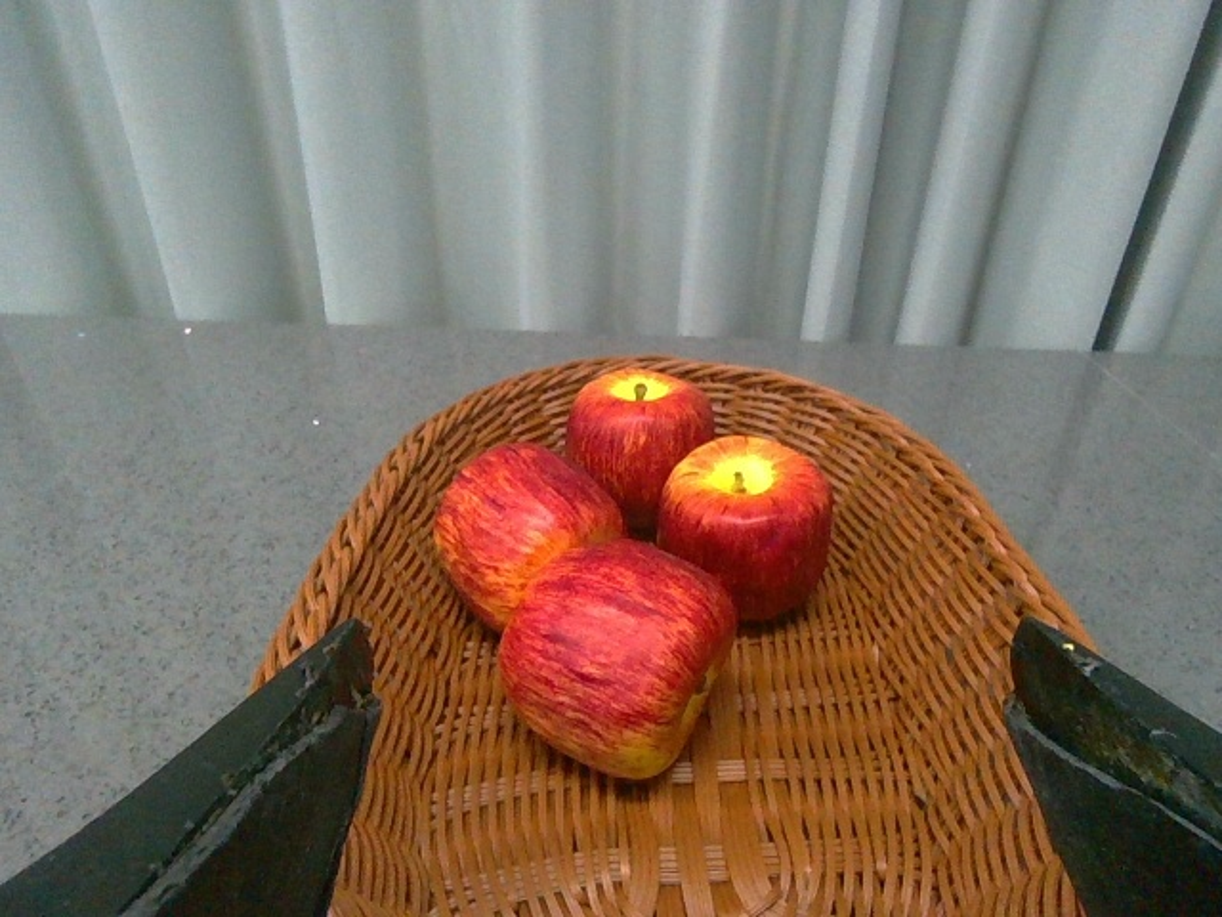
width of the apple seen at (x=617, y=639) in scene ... 0.062 m
